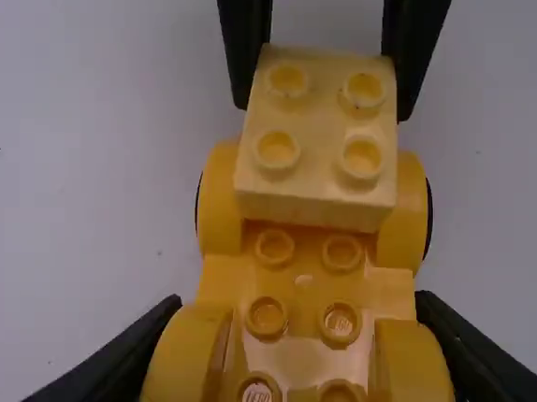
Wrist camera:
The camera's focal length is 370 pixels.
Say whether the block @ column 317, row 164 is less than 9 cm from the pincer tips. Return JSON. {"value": true}
